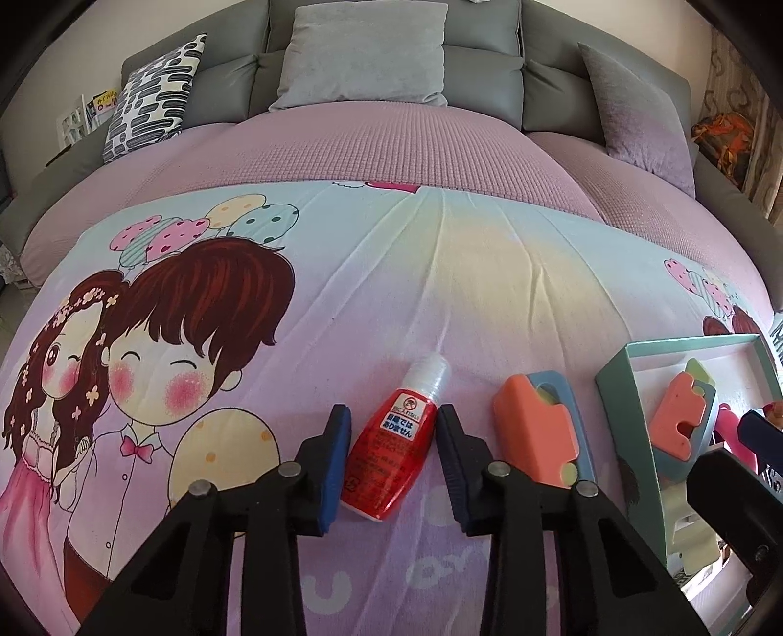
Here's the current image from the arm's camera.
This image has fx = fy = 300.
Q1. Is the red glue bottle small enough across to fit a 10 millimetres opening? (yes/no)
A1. no

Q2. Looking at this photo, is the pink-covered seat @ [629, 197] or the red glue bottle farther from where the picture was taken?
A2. the pink-covered seat

